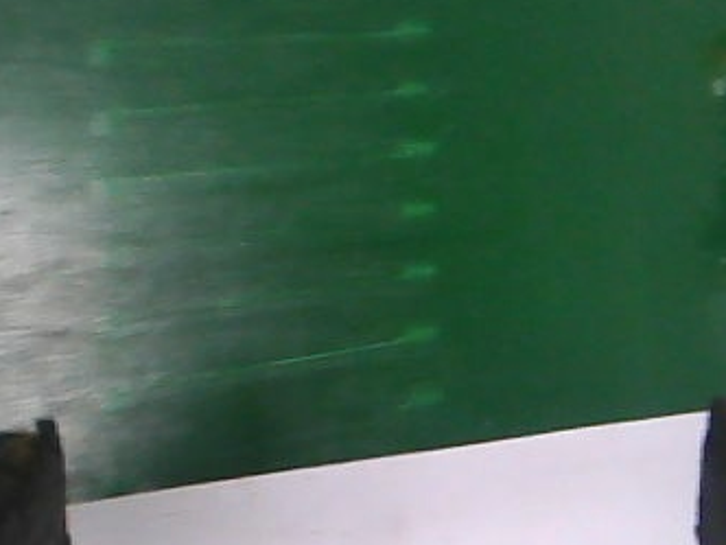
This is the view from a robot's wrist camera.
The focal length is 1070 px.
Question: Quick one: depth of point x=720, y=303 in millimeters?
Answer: About 307 millimeters.

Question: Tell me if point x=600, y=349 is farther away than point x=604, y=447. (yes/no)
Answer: No.

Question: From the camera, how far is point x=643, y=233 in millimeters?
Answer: About 295 millimeters.

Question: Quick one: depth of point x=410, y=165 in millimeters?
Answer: About 266 millimeters.

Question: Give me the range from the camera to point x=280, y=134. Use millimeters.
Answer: About 252 millimeters.

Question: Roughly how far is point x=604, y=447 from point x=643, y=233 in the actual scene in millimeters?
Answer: About 100 millimeters.

